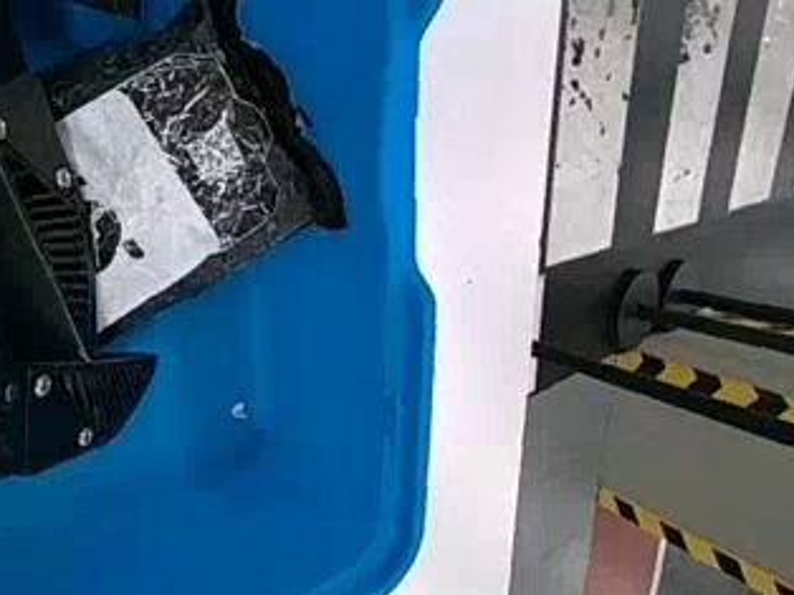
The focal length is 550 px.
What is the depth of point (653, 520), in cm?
218.1
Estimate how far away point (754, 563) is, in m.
1.915
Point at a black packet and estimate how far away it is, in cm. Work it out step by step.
Location: (208, 178)
Opposite edges: (111, 44), (226, 275)
Apparent size = sqrt((226 - 111)^2 + (275 - 44)^2) = 258 px
Real size ≈ 7.8 cm
Distance from the camera = focal length * real size / apparent size = 550 * 7.8 / 258 = 16.6 cm
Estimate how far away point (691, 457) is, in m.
2.025
